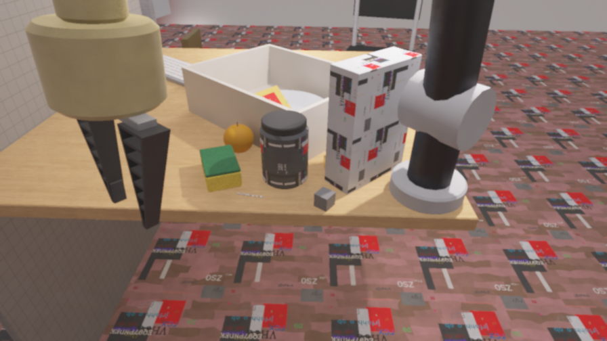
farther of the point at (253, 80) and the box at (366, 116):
point at (253, 80)
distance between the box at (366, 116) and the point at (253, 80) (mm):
577
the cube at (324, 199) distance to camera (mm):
633
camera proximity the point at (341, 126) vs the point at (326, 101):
point at (341, 126)
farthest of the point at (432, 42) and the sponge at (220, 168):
sponge at (220, 168)
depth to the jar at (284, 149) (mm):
643
